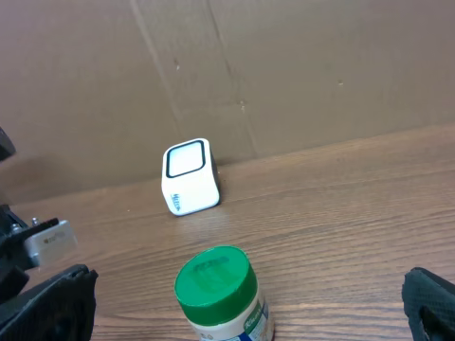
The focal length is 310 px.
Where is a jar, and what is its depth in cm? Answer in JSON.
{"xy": [218, 293], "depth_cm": 23.3}
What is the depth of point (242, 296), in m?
0.232
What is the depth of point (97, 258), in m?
0.485
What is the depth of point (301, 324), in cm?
28.4
